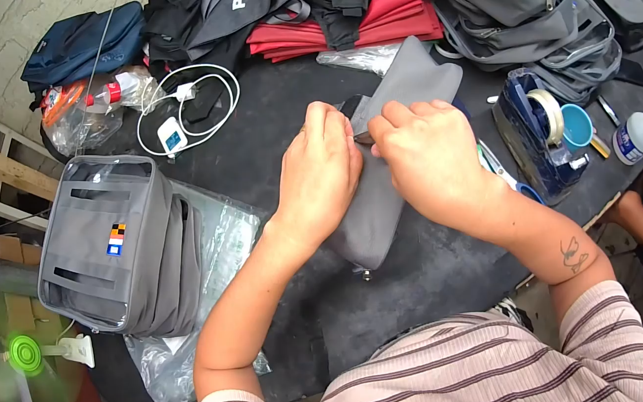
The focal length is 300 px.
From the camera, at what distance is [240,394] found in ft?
0.83

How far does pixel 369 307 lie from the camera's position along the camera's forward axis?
1.494 ft

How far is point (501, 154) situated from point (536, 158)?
77 mm

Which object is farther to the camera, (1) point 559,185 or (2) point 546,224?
(1) point 559,185

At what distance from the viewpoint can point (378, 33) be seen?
52.5 centimetres

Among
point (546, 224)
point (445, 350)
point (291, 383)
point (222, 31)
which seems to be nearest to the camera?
point (546, 224)

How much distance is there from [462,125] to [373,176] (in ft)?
0.35

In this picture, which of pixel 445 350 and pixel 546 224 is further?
pixel 445 350

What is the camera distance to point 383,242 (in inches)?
11.35

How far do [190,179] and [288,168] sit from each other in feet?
1.43

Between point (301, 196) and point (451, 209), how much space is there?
123mm

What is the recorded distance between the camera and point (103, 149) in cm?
76.8

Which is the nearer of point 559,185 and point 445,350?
point 445,350

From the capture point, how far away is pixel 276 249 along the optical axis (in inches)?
10.41

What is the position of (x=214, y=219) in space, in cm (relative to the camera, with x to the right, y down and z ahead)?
(-20.5, 3.6, 56.0)

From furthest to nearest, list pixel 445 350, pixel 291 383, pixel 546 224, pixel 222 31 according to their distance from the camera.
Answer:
pixel 222 31
pixel 291 383
pixel 445 350
pixel 546 224

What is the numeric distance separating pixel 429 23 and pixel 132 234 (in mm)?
618

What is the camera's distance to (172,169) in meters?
0.65

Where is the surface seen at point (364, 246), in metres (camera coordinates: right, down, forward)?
(0.041, 0.044, 0.290)

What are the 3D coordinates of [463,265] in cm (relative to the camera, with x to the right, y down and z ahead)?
(22.3, 10.2, 43.3)

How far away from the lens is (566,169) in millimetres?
329

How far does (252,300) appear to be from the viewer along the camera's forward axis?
271 millimetres

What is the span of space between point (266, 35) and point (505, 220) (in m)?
0.57
